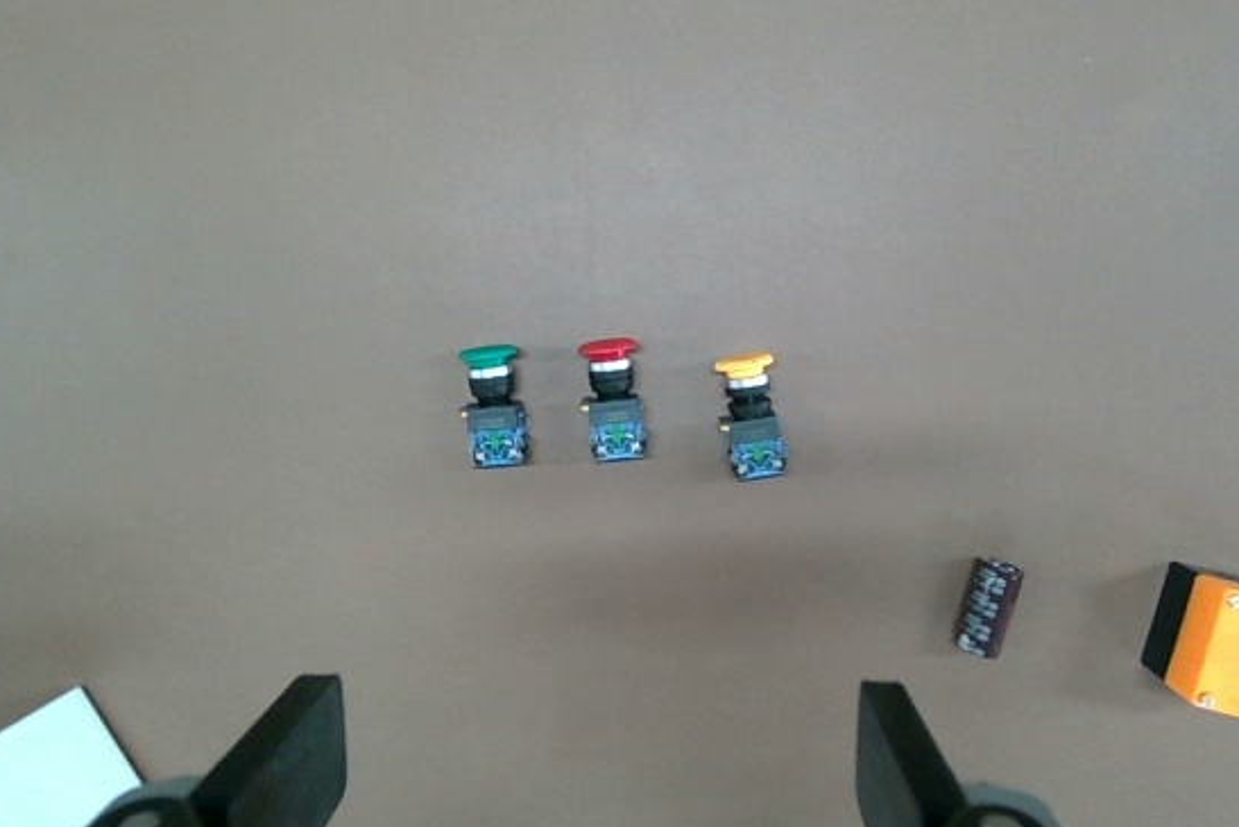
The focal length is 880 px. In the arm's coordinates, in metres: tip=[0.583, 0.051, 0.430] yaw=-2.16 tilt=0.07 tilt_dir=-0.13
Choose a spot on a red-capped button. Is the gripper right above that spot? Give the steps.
Red-capped button: pixel (619, 347)
Going straight down, the gripper lands at: (665, 437)
Offset right in the image ≈ -0.028 m
Offset up in the image ≈ 0.061 m
Image right, in the arm's axes = (cos(yaw), sin(yaw)) = (cos(-2.16), sin(-2.16)) = (-0.556, -0.831)
Image up, in the arm's axes = (-sin(yaw), cos(yaw)) = (0.831, -0.556)
Move = offset right × image right + offset up × image up = -0.028 × (-0.556, -0.831) + 0.061 × (0.831, -0.556) = (0.066, -0.011) m
Target = tip + move = (0.583, 0.051) + (0.066, -0.011) = (0.649, 0.040) m
Distance to move = √(0.066² + (-0.011)²) = 0.067 m
Lined up (within 0.02 m)? 0.067 ≥ 0.02, so no
